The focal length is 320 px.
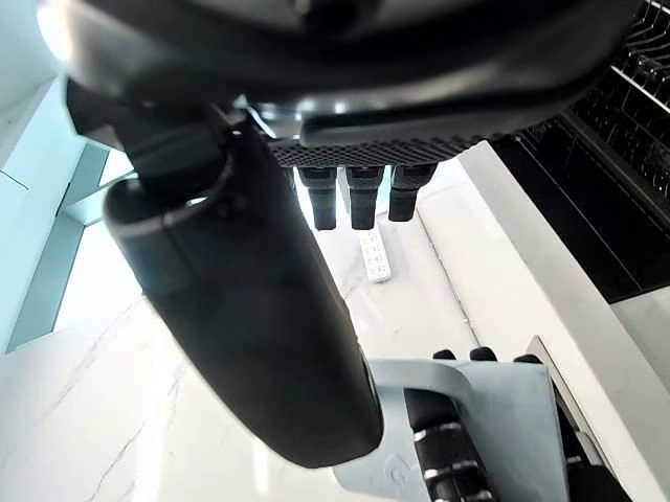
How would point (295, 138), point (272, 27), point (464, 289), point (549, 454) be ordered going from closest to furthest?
1. point (272, 27)
2. point (295, 138)
3. point (549, 454)
4. point (464, 289)

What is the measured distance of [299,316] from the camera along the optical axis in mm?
64

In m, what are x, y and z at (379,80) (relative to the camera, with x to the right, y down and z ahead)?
(0.006, -0.027, 0.048)

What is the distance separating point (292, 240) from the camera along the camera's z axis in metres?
0.061

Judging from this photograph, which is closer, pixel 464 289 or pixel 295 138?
pixel 295 138

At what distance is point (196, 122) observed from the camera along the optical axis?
52mm

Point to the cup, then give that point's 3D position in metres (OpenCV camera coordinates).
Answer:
(471, 419), at (0.067, 0.084, 0.161)

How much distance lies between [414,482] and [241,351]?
0.156 meters

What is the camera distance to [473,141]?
0.063 meters

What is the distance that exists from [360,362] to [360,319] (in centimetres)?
85.4

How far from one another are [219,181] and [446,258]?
917 mm

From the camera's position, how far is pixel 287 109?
5.3 centimetres

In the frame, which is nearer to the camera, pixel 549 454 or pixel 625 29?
pixel 625 29

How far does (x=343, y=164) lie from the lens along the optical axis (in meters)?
0.093

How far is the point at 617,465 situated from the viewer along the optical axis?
0.282 meters

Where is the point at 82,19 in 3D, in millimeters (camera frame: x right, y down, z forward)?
(-35, -32, 42)

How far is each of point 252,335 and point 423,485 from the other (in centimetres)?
15.6

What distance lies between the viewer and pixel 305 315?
65 millimetres
